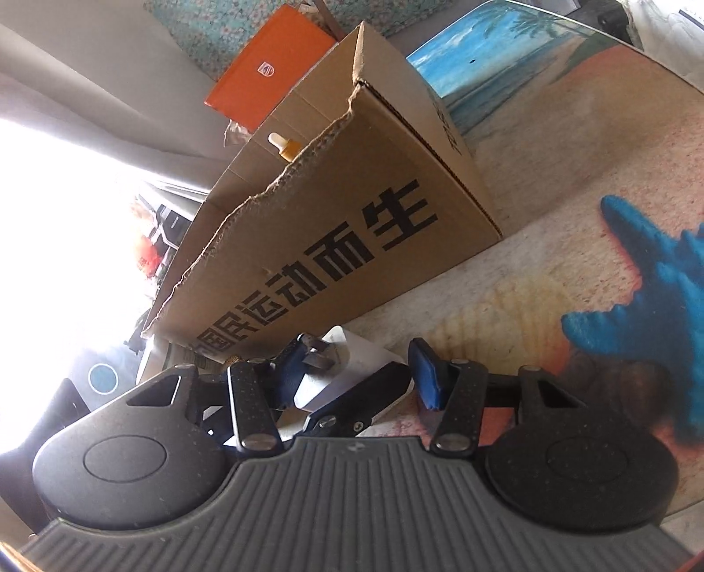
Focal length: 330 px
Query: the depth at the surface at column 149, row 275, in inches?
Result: The camera is 71.5 inches from the surface at column 149, row 275.
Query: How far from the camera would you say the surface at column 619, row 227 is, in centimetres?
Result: Its depth is about 11.7 centimetres.
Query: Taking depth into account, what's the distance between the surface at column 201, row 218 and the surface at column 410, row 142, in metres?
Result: About 0.356 metres apart.
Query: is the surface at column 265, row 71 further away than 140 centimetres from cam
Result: no
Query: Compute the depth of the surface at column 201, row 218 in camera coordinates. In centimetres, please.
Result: Close to 39.9 centimetres.
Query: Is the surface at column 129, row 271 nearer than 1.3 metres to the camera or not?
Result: no
